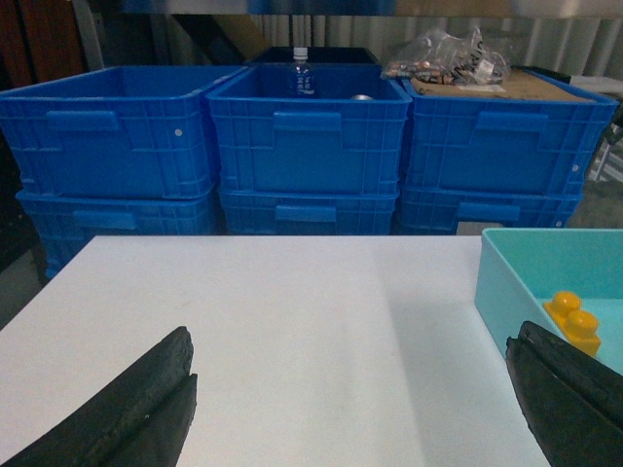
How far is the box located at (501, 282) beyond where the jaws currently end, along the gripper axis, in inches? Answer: Around 10.1in.
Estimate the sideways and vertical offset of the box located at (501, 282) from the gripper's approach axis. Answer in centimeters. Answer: Right 18.1cm / down 17.4cm.
